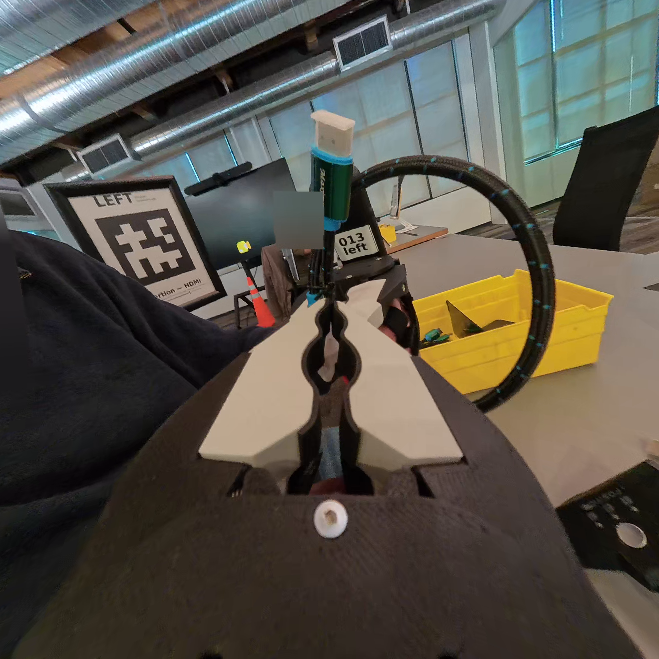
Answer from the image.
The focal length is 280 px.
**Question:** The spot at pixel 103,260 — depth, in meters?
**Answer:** I'd estimate 0.569 meters.

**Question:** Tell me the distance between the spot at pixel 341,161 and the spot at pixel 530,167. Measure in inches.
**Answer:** I'd say 232.0 inches.

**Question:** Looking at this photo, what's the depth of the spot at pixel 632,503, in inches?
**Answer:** About 7.9 inches from the camera.

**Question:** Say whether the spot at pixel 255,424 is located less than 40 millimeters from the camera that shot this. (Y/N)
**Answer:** N.

